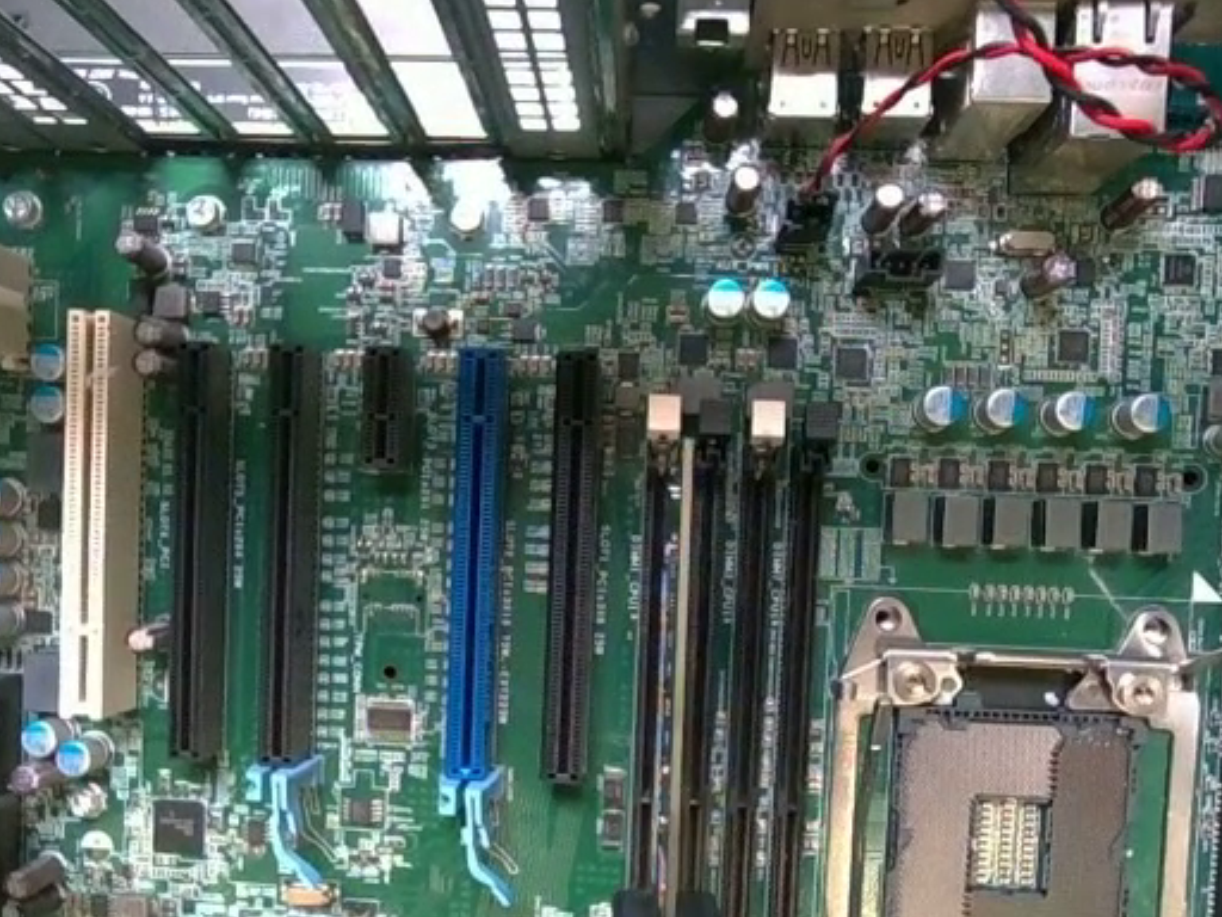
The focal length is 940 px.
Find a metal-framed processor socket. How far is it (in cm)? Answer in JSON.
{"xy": [1013, 832], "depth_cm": 20.1}
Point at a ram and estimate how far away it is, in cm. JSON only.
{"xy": [679, 679], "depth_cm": 20.1}
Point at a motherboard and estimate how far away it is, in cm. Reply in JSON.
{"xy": [383, 607], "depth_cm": 20.8}
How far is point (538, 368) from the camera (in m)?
0.20
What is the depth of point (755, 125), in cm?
19.9
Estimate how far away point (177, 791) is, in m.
0.21
